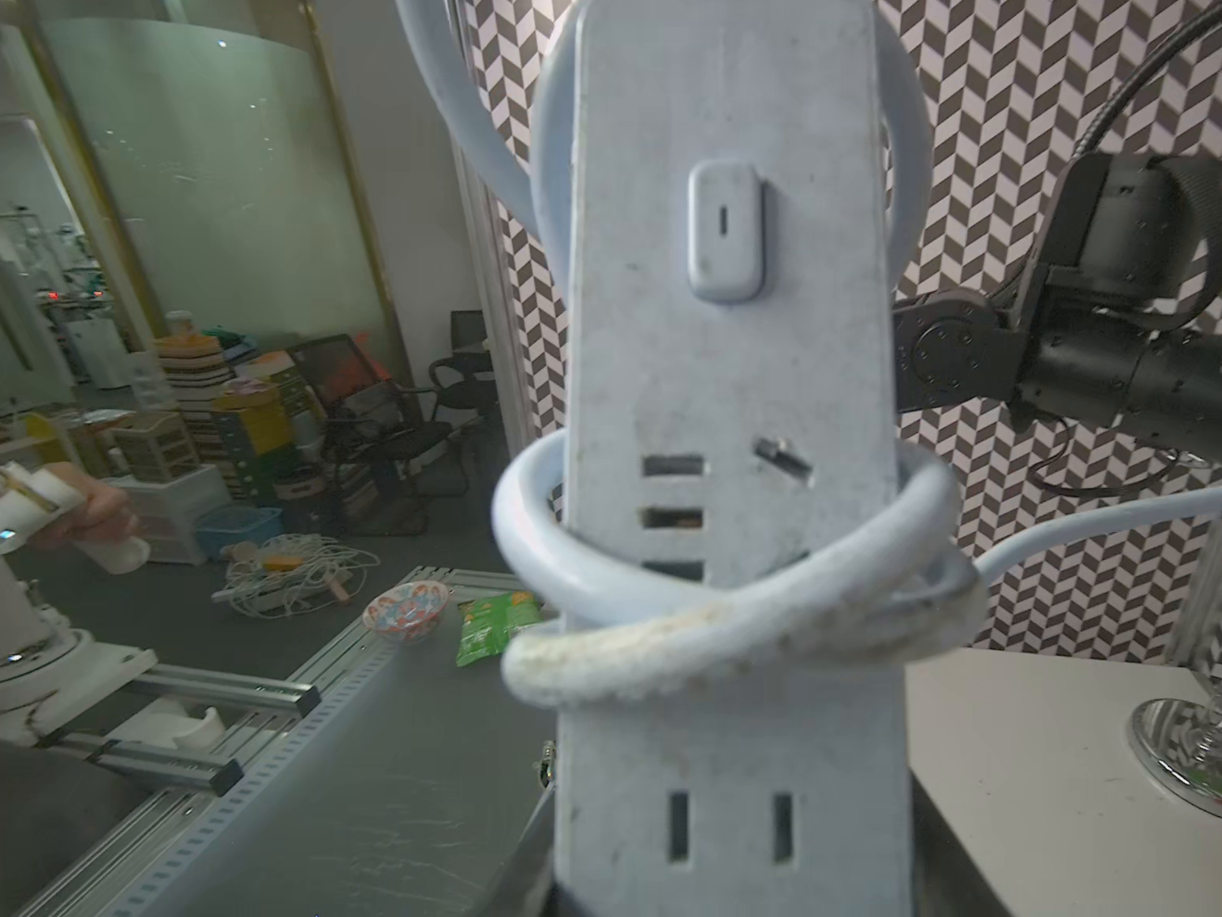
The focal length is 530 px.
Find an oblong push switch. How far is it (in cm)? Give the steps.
Location: (723, 181)
Endpoints: (725, 160), (725, 301)
Apparent size = 301 - 160 = 141 px
Real size: about 1.9 cm
Distance from the camera = focal length * real size / apparent size = 530 * 1.9 / 141 = 7.1 cm
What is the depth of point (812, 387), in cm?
6.9
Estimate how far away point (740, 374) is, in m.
0.069
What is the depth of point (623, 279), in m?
0.071
